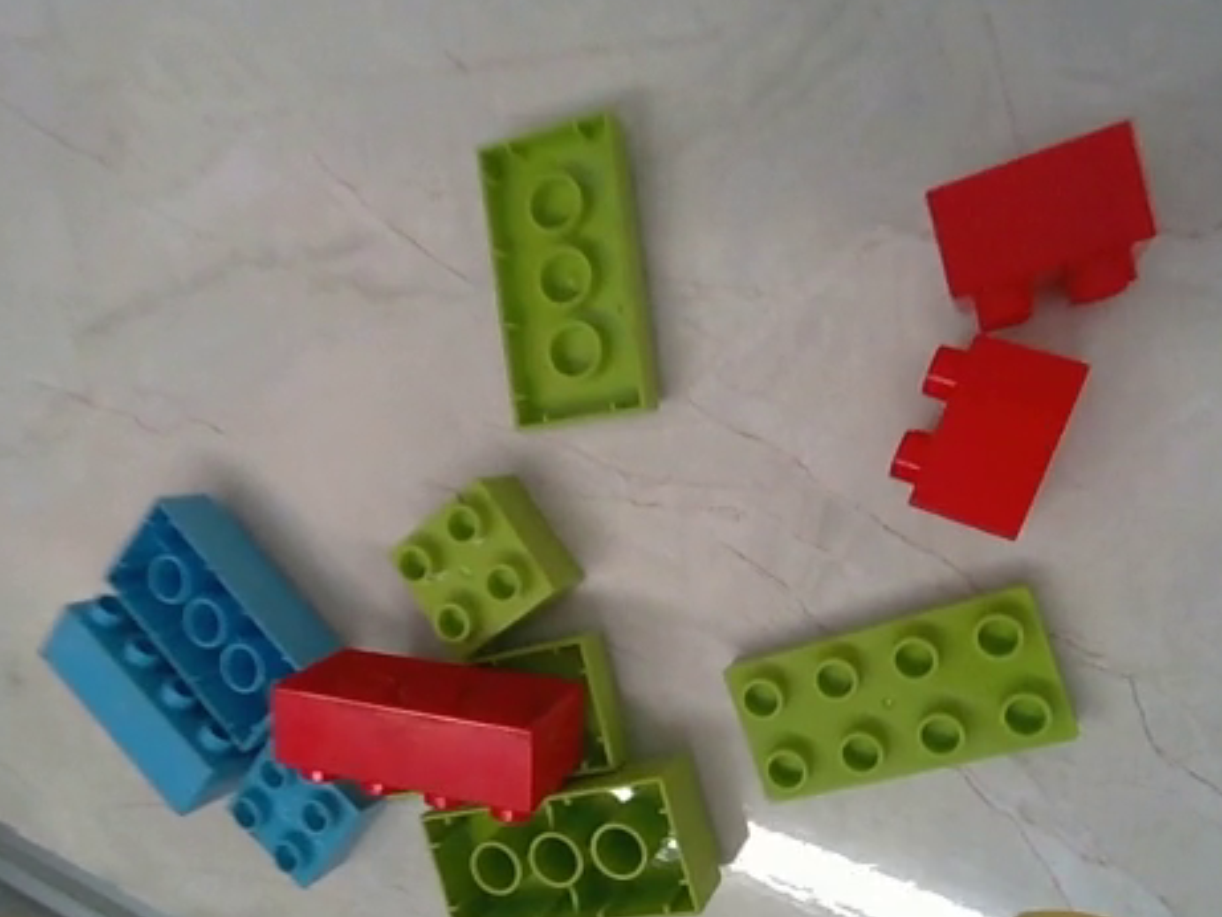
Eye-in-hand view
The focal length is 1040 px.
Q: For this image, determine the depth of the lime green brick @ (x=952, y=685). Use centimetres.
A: roughly 20.7 cm
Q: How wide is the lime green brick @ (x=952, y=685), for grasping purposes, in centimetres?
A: roughly 3.0 cm
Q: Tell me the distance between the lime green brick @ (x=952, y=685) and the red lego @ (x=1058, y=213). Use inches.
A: roughly 3.5 in
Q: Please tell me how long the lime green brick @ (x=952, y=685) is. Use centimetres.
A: roughly 6.2 cm
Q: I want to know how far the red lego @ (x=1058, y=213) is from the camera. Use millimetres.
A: roughly 170 mm
